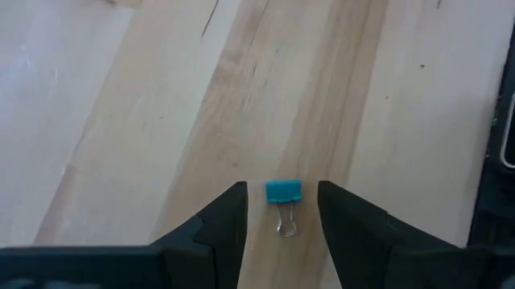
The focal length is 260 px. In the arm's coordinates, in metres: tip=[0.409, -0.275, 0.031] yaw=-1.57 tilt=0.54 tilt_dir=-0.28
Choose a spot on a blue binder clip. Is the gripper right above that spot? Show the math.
Blue binder clip: at (283, 191)
Going straight down, the gripper lands at: (279, 192)
Gap right in the image ≈ 0.002 m
Gap up in the image ≈ 0.001 m
Image right, in the arm's axes = (cos(yaw), sin(yaw)) = (cos(-1.57), sin(-1.57)) = (0.001, -1.000)
Image up, in the arm's axes = (-sin(yaw), cos(yaw)) = (1.000, 0.001)
Move = gap right * image right + gap up * image up = 0.002 * (0.001, -1.000) + 0.001 * (1.000, 0.001) = (0.001, -0.002) m
Target = tip + move = (0.409, -0.275) + (0.001, -0.002) = (0.410, -0.277) m
Length of the move = sqrt(0.001^2 + (-0.002)^2) = 0.002 m
Lined up (within 0.02 m)? 0.002 < 0.02, so yes
